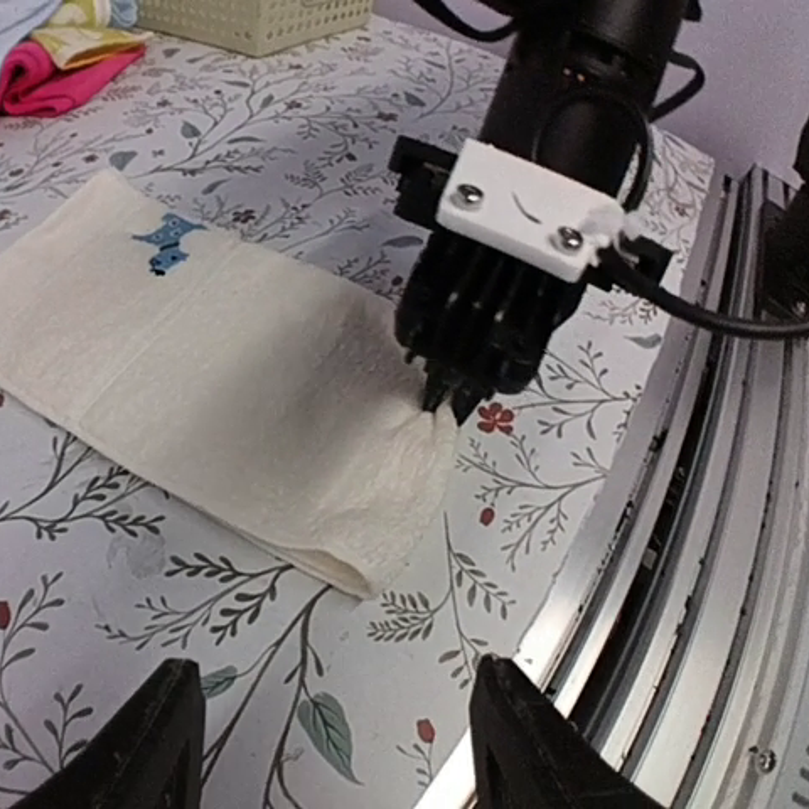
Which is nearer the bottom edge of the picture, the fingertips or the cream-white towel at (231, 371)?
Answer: the fingertips
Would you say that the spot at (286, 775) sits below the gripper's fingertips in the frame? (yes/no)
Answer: yes
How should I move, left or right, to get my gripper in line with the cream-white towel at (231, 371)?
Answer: left
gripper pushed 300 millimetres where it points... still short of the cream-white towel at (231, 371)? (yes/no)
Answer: no
